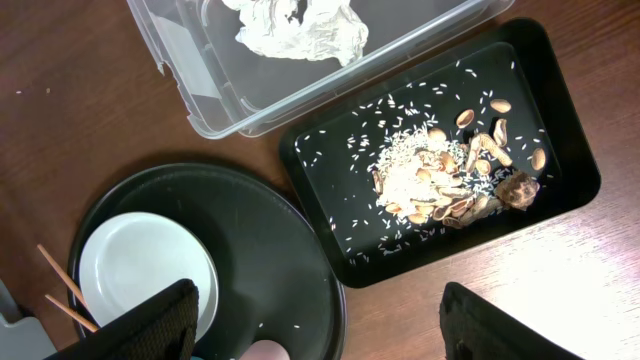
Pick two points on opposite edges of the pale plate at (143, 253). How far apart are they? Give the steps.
Physical span ~ 17.8 cm
Edges: (80, 262), (216, 283)
Apparent span = sqrt((216 - 80)**2 + (283 - 262)**2) = 138 px
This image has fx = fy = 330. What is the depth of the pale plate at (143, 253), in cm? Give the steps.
Distance from the camera = focal length * physical span / apparent span = 330 * 17.8 / 138 = 42.6 cm
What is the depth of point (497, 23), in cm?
32.6
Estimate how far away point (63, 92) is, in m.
0.406
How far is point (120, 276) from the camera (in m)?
0.424
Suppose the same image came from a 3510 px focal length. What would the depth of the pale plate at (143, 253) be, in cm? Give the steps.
Distance from the camera = focal length * physical span / apparent span = 3510 * 17.8 / 138 = 452.7 cm
